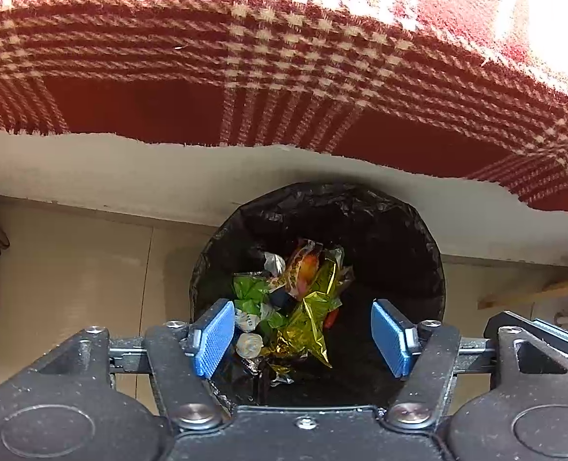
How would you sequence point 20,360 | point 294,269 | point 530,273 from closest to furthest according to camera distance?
point 294,269, point 20,360, point 530,273

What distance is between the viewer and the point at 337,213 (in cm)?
45.0

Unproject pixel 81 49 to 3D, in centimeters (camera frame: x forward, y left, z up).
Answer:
(15.5, 10.9, 9.4)

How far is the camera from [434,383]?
6.8 centimetres

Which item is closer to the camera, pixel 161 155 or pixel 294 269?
pixel 161 155

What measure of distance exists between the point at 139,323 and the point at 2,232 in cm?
40.1

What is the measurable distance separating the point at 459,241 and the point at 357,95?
1.809 ft

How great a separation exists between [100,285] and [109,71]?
0.627 m

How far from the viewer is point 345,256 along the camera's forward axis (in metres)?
0.548

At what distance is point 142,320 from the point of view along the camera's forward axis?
69.8 cm

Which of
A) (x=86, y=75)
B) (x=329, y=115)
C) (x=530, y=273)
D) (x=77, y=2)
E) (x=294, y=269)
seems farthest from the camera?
(x=530, y=273)

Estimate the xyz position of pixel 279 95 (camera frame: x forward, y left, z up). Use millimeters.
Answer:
(208, 3, 80)

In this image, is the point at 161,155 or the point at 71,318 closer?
the point at 161,155

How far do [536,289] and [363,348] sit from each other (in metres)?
0.749

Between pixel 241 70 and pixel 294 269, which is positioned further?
pixel 294 269

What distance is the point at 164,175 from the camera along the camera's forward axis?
1.497 ft

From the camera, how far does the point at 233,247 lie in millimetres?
415

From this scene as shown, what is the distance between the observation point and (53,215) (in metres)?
0.697

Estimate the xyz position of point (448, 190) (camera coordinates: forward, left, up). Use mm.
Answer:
(411, -199, 48)

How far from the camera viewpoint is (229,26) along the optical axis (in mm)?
149

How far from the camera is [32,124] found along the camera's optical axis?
0.223m

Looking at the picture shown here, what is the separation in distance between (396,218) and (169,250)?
483mm
